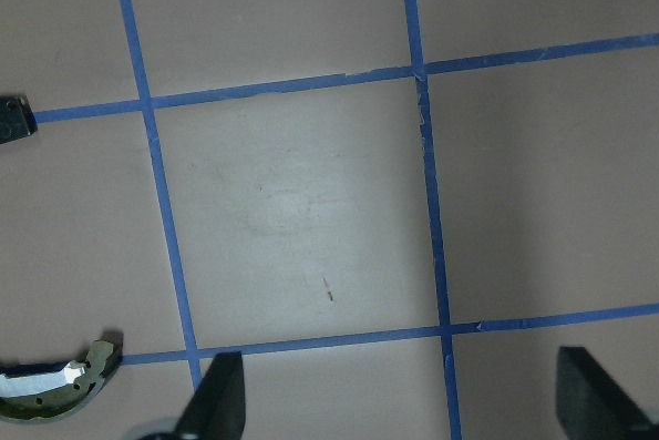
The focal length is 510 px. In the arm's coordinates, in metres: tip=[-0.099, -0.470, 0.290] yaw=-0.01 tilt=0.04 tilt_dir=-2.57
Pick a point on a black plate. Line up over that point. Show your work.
Black plate: at (12, 115)
Going straight down, the gripper lands at: (383, 195)
Error right in the picture ≈ -0.321 m
Error up in the picture ≈ 0.079 m
Picture right, in the arm's axes = (cos(yaw), sin(yaw)) = (cos(-0.01), sin(-0.01)) = (1.000, -0.010)
Picture up, in the arm's axes = (-sin(yaw), cos(yaw)) = (0.010, 1.000)
Move = error right * picture right + error up * picture up = -0.321 * (1.000, -0.010) + 0.079 * (0.010, 1.000) = (-0.320, 0.082) m
New position = tip + move = (-0.099, -0.470) + (-0.320, 0.082) = (-0.419, -0.388) m
Length of the move = sqrt((-0.320)^2 + 0.082^2) = 0.330 m
Lined up before moving (within 0.02 m)? 0.330 >= 0.02, so no
